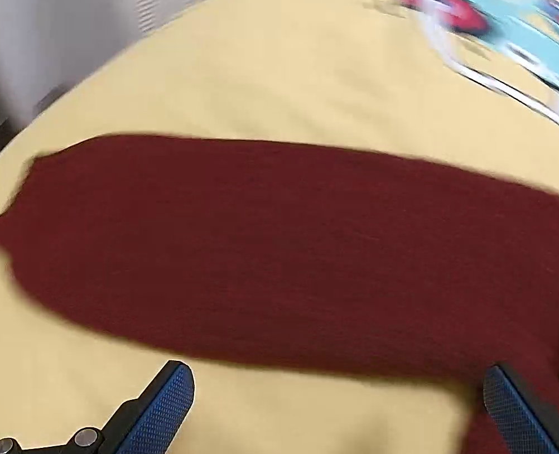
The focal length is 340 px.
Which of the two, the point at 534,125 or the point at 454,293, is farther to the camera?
the point at 534,125

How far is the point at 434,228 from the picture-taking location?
18.8 centimetres

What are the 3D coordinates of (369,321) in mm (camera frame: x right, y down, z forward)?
(44, 47, 161)

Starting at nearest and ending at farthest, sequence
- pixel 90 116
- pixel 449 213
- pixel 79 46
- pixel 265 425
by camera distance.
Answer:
pixel 265 425
pixel 449 213
pixel 90 116
pixel 79 46

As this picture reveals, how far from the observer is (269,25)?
352 millimetres

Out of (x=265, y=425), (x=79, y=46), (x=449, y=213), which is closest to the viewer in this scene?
(x=265, y=425)

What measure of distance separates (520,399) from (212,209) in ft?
0.589

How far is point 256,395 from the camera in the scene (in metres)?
0.157

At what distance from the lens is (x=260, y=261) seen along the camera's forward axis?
0.599 ft

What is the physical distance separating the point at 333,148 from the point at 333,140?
0.053ft

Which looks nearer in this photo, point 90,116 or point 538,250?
point 538,250

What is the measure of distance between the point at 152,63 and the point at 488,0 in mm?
695

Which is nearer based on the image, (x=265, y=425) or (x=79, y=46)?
(x=265, y=425)

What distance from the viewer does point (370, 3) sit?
40.6 cm

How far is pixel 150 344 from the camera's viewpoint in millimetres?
169

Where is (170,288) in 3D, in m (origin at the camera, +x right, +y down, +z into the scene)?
(-0.060, 0.032, 0.179)

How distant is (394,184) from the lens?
207mm

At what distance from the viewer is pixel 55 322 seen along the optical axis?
178 mm

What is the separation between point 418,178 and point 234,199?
119 millimetres

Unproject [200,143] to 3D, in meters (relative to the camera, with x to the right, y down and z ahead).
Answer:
(-0.057, -0.060, 0.234)

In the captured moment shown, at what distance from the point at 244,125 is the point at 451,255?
0.567ft

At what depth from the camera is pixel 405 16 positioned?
1.275 ft
